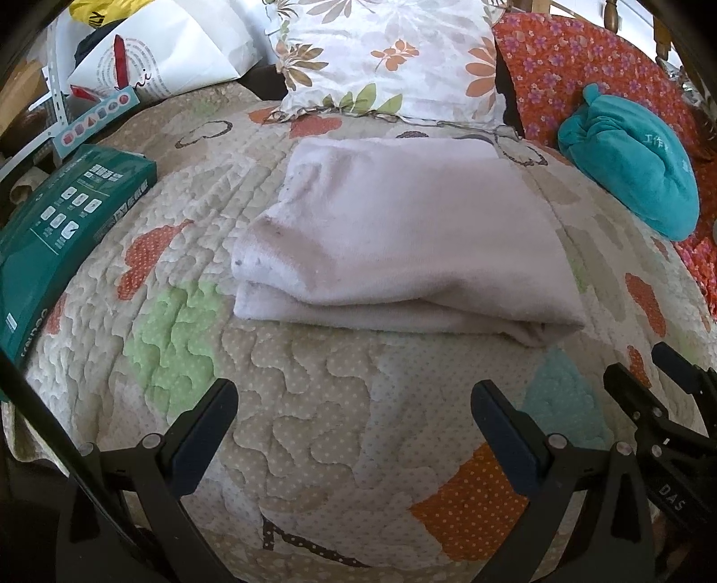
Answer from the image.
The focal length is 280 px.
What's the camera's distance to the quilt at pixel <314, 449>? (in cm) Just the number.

12.3

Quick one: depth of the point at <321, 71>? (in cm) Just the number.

35.0

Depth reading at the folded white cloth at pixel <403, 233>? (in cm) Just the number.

16.5

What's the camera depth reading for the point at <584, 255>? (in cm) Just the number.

21.2

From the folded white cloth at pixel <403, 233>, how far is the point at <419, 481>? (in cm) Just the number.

14.1

